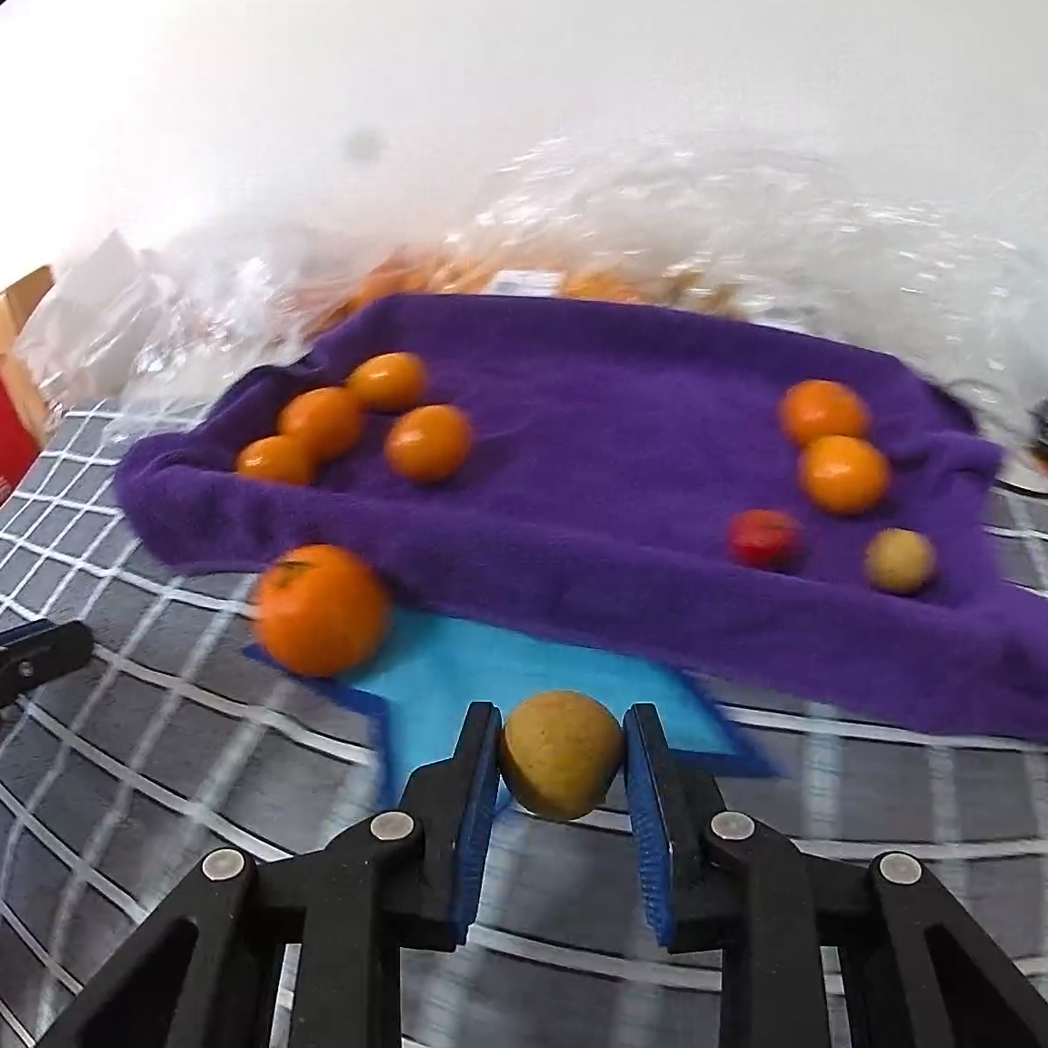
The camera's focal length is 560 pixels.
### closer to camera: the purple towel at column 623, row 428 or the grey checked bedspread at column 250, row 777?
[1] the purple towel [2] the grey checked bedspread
2

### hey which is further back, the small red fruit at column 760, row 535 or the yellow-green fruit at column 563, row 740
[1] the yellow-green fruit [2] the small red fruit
2

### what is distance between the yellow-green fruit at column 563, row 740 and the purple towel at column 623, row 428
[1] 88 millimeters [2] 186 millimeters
2

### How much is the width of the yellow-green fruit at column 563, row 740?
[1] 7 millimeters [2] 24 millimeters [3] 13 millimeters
2

